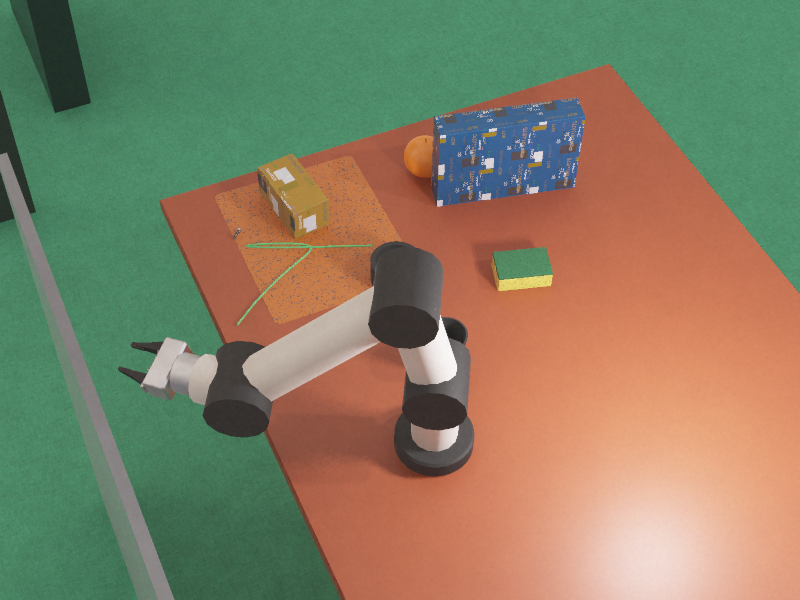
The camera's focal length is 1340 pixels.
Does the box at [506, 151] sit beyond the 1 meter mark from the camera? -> Yes.
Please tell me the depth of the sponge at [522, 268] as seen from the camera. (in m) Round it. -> 2.4 meters.
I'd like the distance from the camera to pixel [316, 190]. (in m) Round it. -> 2.5 meters.
